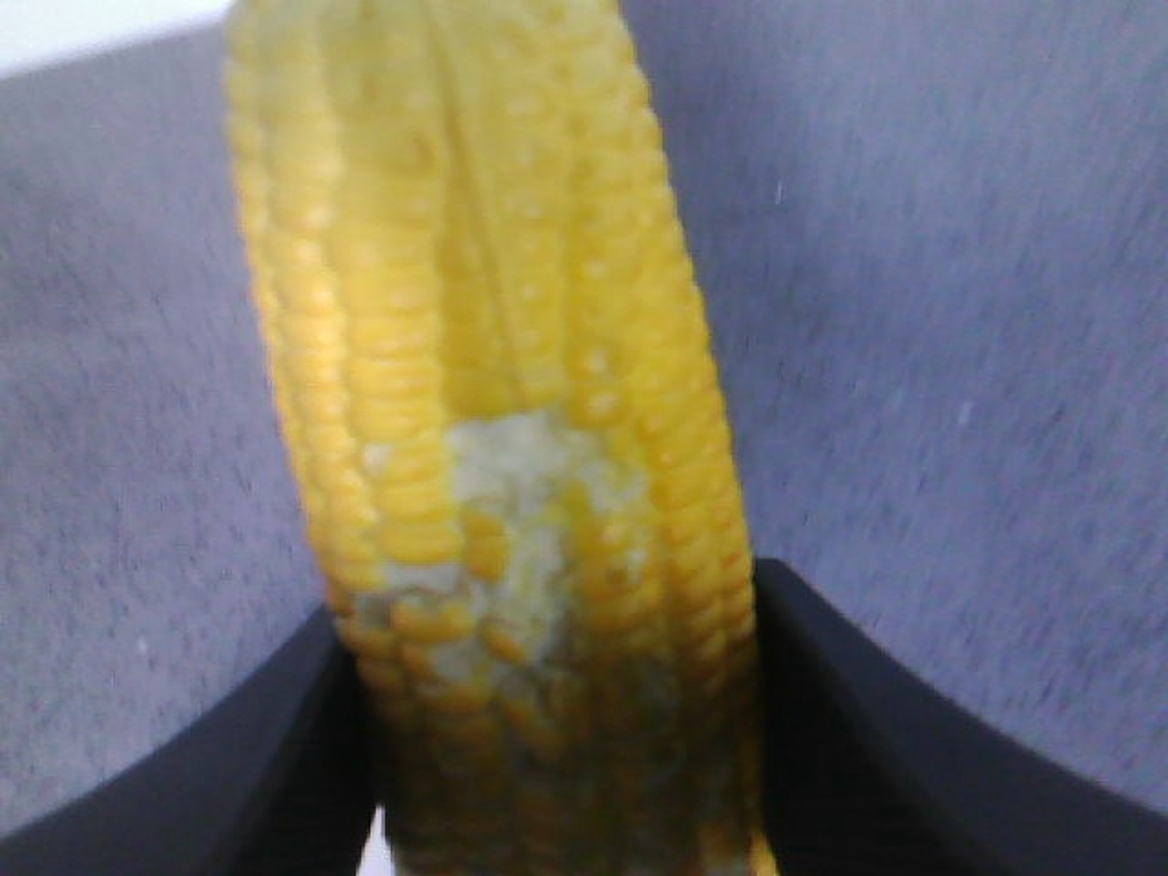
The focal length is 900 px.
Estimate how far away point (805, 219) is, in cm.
36.1
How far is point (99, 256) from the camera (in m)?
0.431
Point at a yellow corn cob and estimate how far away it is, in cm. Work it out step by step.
Location: (480, 300)
Edges: (298, 479), (718, 392)
Span in pixels = sqrt((718 - 298)**2 + (479 - 392)**2) = 429 px
Actual span ~ 4.4 cm
Distance from the camera = focal length * actual span / span in pixels = 900 * 4.4 / 429 = 9.2 cm
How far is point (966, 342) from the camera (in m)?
0.334
